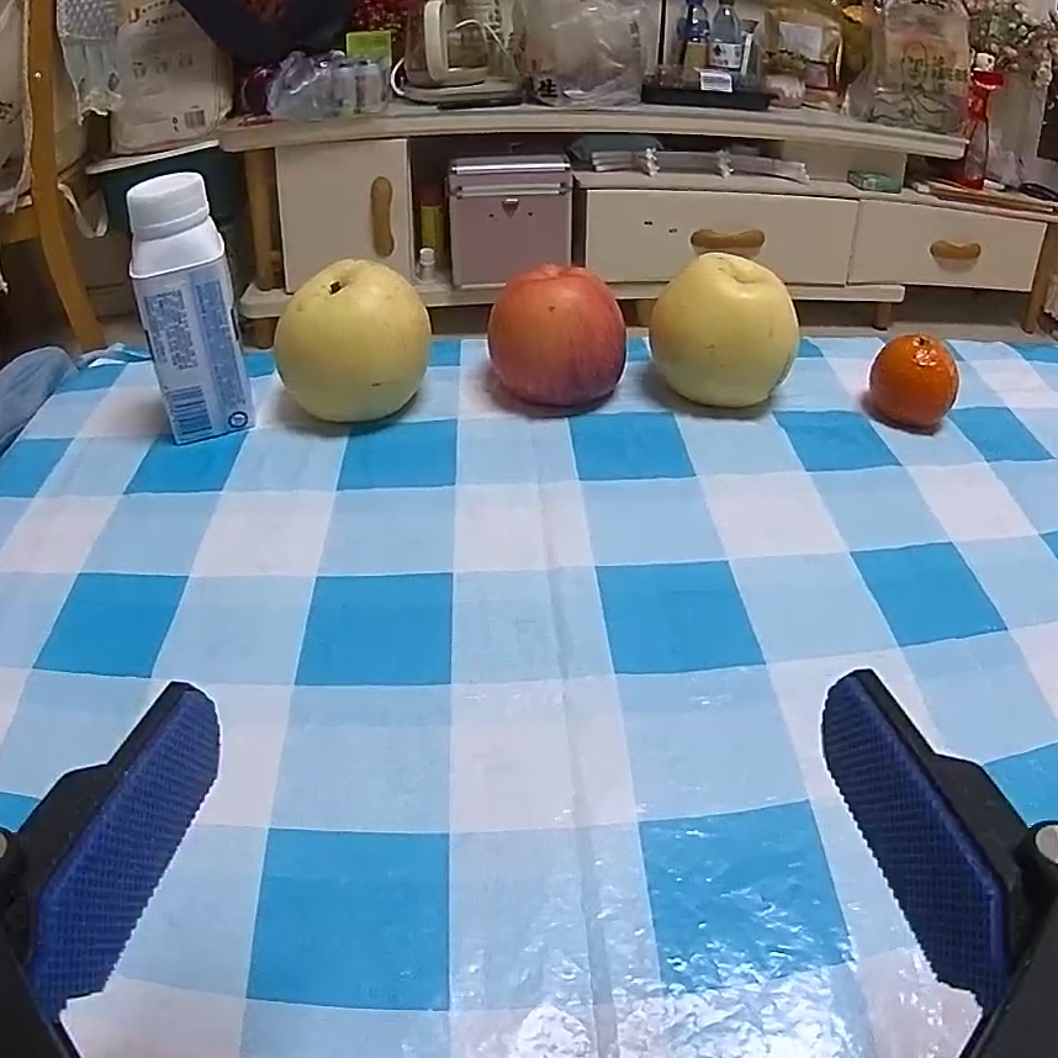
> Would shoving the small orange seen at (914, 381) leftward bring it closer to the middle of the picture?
yes
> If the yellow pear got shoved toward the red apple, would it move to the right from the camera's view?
yes
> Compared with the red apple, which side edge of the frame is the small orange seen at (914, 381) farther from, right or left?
left
